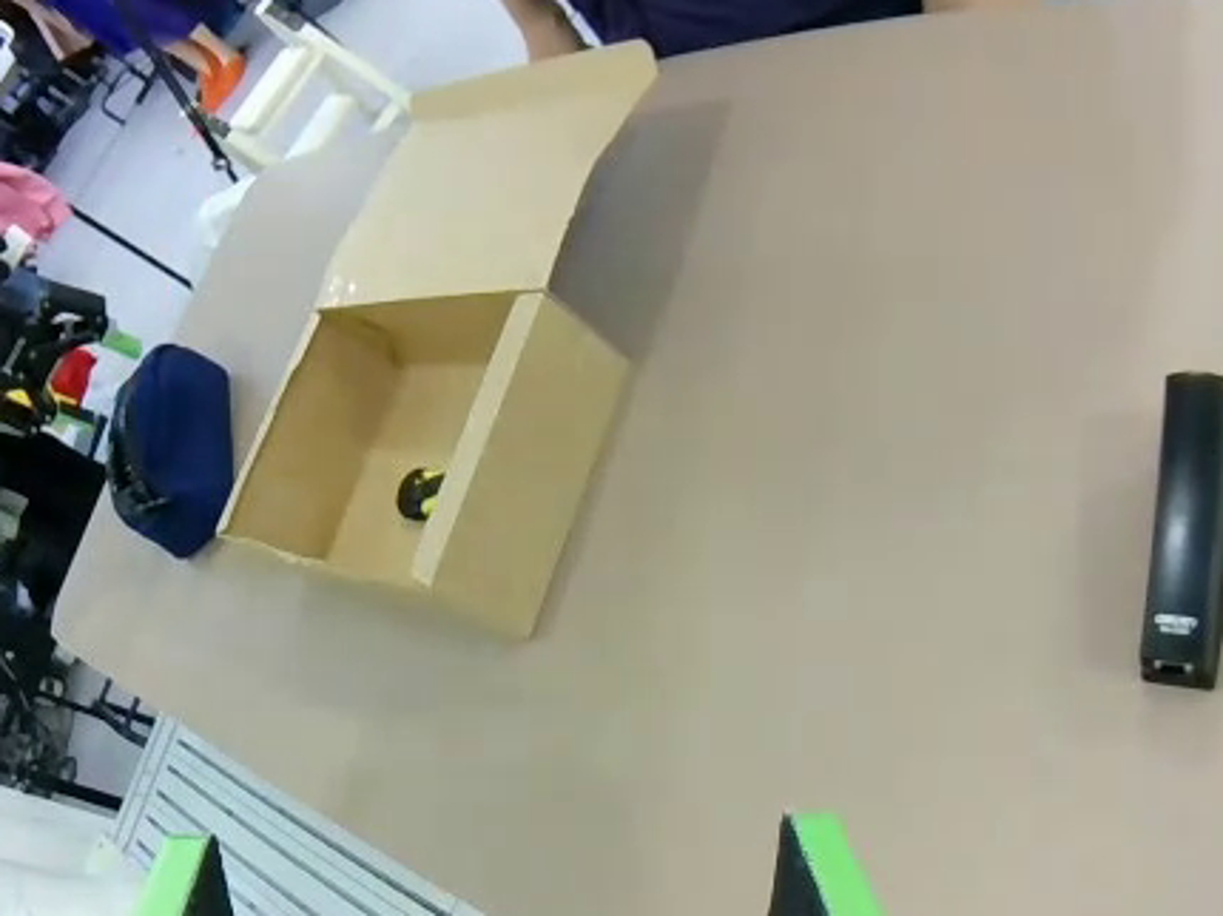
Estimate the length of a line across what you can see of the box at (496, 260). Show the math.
True size: about 38.9 cm
Edge pixels: (374, 584), (574, 57)
Size in pixels = sqrt((574 - 374)^2 + (584 - 57)^2) = 564 px
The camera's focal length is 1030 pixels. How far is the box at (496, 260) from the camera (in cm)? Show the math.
Distance = focal length * true size / size in pixels = 1030 * 38.9 / 564 = 71.0 cm
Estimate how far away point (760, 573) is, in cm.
50.1
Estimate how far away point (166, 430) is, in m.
0.896
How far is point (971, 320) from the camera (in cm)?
46.6
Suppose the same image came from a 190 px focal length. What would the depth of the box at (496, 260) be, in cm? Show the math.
Distance = focal length * true size / size in pixels = 190 * 38.9 / 564 = 13.1 cm
